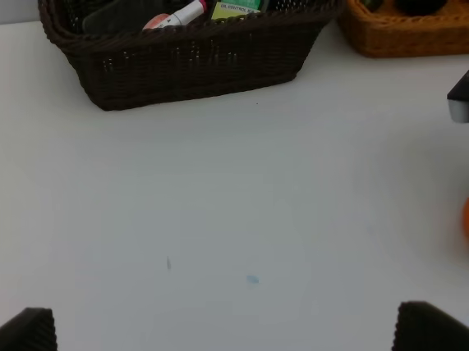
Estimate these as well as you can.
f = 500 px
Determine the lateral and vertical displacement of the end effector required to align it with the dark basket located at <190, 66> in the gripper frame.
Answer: Left: 2.1 cm and up: 0.1 cm
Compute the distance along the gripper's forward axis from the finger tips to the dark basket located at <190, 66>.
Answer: About 41.8 cm
